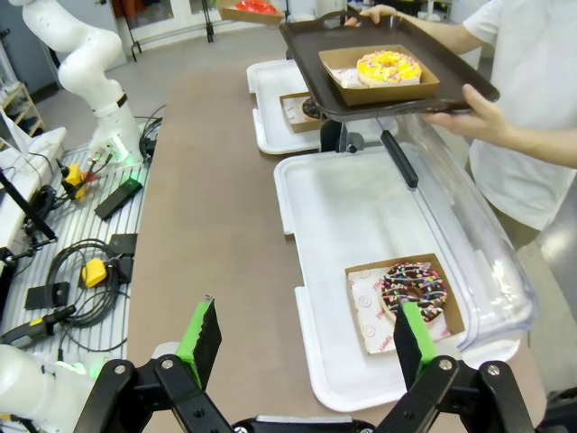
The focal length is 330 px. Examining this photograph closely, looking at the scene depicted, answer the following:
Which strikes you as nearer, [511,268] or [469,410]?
[469,410]

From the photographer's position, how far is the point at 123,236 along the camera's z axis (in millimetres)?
742

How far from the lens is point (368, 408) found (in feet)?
1.170

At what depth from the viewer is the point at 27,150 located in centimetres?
79.4

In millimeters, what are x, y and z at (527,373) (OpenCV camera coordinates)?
(346, 217, 352)

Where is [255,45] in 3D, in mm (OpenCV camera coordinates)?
(-371, -1975, 3288)

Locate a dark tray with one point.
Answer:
[315,54]

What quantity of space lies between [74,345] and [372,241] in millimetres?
644

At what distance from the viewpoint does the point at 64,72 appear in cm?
64.1

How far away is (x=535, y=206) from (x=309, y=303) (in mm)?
547

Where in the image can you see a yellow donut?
[389, 65]

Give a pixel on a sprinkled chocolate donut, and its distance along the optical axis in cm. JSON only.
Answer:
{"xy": [414, 288], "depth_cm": 42.2}

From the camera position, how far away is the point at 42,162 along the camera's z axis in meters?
0.908

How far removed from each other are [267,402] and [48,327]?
0.533m

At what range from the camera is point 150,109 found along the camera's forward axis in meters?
2.554

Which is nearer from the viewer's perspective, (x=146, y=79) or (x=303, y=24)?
(x=303, y=24)

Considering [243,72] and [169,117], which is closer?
[169,117]

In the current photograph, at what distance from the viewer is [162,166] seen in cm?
68.7

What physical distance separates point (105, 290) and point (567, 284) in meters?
1.968

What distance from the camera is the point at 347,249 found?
1.679 ft
